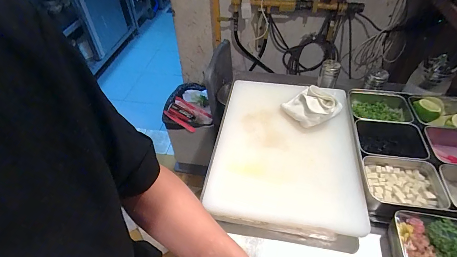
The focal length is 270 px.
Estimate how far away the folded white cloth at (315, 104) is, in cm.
64.7
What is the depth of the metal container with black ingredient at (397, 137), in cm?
60.6
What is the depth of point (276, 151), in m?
0.59
